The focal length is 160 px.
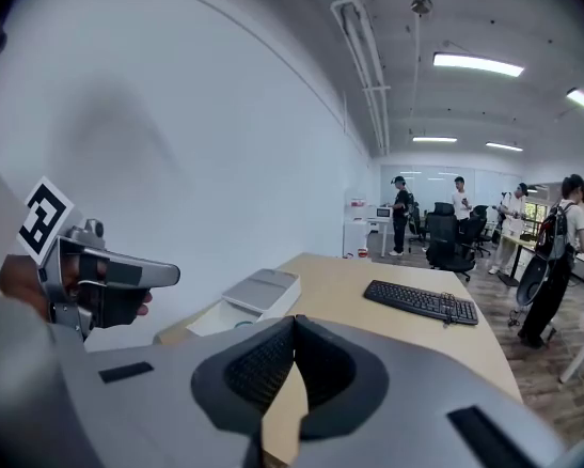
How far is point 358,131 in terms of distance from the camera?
107.44 inches

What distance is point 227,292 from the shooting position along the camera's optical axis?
1.715 feet

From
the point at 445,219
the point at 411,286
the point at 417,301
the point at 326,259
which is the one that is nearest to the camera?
the point at 417,301

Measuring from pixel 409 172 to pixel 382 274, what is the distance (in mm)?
4910

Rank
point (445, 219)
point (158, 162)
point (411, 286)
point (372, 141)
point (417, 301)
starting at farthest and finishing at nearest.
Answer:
point (372, 141), point (445, 219), point (411, 286), point (417, 301), point (158, 162)

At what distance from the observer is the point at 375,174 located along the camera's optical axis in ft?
15.24

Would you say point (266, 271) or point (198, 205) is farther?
point (266, 271)

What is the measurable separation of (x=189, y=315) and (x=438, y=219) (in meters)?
2.60

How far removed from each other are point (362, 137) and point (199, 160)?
12.502 ft

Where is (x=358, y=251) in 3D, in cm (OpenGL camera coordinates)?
(80.4, -21.4, -187.0)

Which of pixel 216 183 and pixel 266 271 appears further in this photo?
pixel 266 271

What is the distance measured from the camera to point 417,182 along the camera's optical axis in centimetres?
392.9

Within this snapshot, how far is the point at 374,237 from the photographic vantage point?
4.41 m

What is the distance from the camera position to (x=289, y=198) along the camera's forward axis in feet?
3.27

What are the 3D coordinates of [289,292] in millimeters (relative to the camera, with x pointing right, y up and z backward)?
(-8, -202, -543)

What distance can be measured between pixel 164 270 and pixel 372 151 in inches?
220.36

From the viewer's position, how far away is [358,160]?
8.973ft

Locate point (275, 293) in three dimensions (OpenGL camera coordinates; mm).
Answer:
(-54, -196, -517)

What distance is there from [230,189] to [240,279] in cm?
39.6

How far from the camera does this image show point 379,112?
7.934 feet

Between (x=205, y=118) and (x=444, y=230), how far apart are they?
8.515 ft

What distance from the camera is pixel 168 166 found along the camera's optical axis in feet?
1.35

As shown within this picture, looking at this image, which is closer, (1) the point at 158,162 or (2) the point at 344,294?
(1) the point at 158,162
